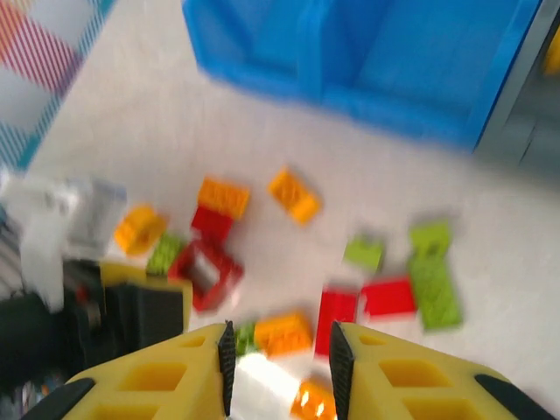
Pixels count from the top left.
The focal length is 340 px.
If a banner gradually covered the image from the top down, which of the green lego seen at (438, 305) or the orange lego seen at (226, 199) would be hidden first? the orange lego
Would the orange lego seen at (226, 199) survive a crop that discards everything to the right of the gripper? yes
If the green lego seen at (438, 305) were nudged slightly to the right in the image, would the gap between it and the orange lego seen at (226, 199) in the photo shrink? no
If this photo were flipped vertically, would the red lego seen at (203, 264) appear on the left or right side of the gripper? left
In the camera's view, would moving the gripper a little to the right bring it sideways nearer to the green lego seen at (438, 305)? yes
